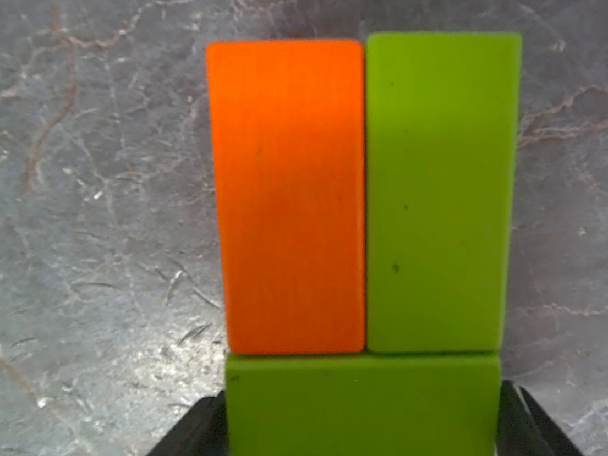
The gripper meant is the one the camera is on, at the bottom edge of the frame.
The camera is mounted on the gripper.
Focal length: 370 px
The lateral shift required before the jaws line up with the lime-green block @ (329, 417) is 0.4 in to the left.
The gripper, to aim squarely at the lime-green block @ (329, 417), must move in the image up.
